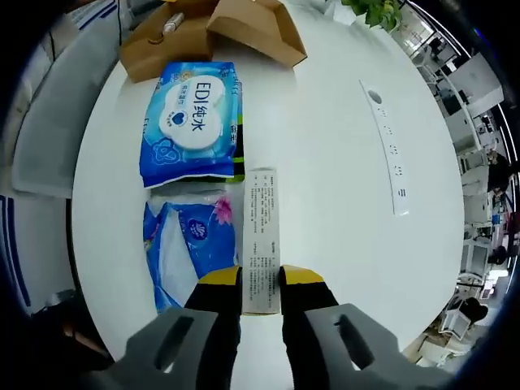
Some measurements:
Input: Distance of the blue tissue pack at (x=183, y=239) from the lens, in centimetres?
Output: around 13.1 centimetres
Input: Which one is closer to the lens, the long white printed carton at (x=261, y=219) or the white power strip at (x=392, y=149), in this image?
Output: the long white printed carton
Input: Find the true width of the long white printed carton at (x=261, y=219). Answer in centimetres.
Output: around 2.6 centimetres
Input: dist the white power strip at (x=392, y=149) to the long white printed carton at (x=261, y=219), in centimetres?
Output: around 29.6 centimetres
